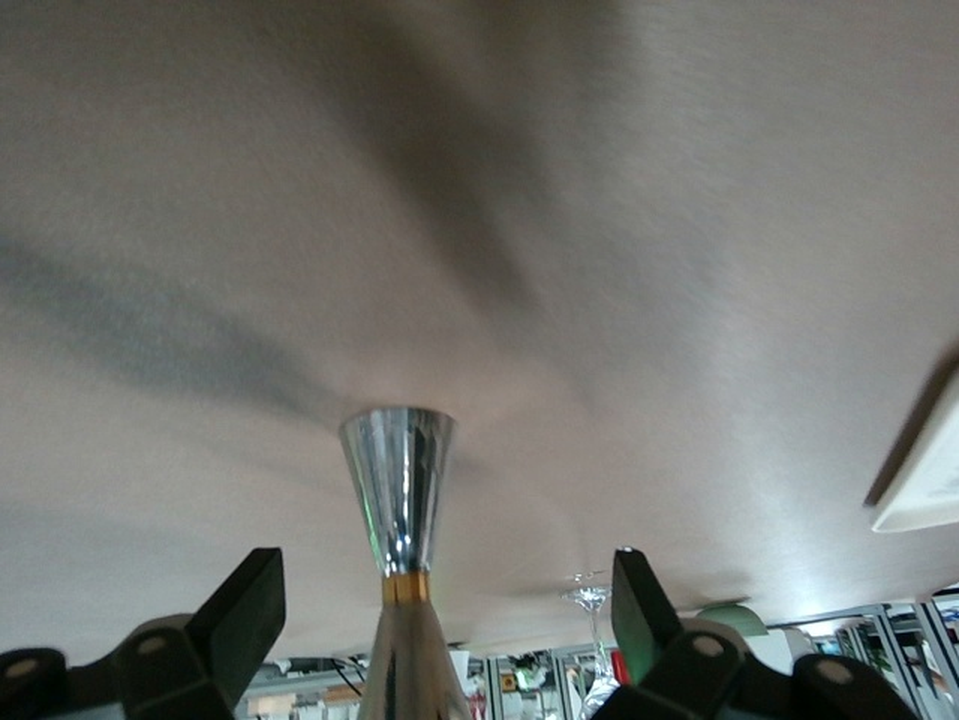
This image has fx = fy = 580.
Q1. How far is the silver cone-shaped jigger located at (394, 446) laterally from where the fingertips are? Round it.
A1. left: 2 centimetres

